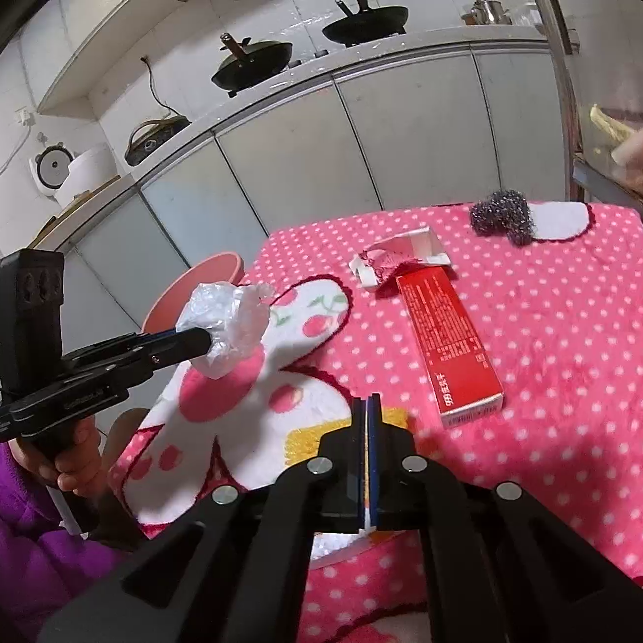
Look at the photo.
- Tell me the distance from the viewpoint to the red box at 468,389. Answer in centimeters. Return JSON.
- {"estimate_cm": 17.1}
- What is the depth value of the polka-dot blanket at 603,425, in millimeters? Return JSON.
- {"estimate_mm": 139}
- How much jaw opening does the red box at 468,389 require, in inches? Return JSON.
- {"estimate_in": 1.6}
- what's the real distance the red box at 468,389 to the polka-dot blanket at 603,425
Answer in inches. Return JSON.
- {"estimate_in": 3.8}
